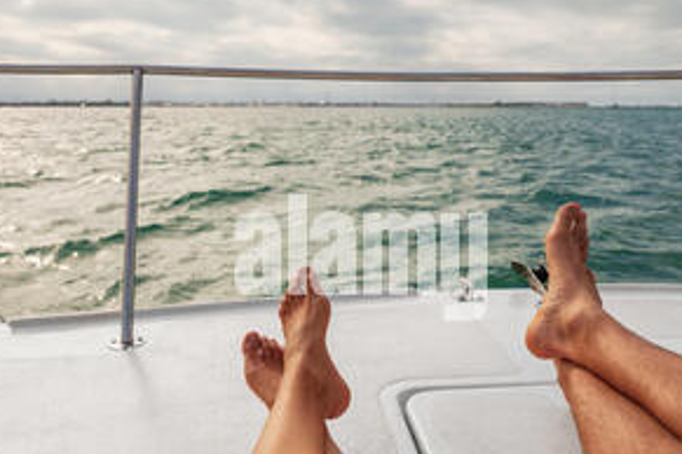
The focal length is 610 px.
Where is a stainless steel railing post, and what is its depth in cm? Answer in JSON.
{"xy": [132, 218], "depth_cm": 138.4}
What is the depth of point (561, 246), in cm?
134.7
